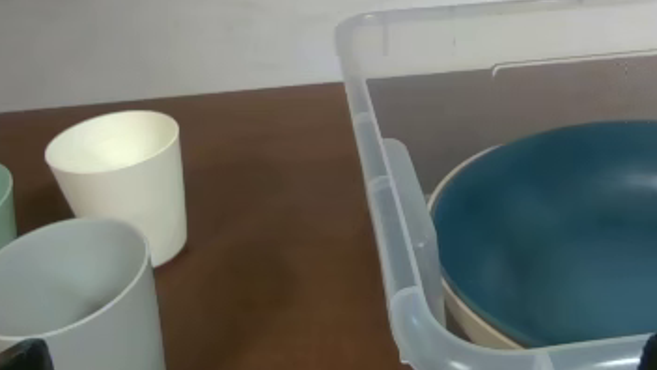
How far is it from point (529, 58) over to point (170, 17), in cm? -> Roughly 35.5cm in a straight line.
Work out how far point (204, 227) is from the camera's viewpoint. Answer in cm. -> Looks like 42.2cm.
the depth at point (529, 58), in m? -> It's 0.369m away.
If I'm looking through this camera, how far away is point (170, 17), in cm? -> I'd estimate 57.8cm.
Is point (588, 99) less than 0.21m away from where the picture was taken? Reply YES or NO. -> NO
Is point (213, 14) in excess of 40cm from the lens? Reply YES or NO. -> YES
